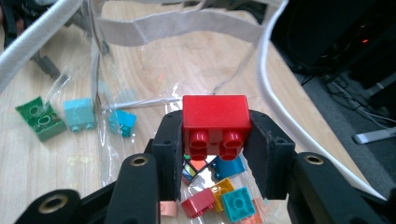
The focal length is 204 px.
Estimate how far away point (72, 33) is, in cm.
36.4
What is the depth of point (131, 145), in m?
0.286
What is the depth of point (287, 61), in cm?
166.8
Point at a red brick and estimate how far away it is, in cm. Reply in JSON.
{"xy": [215, 123], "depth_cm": 8.9}
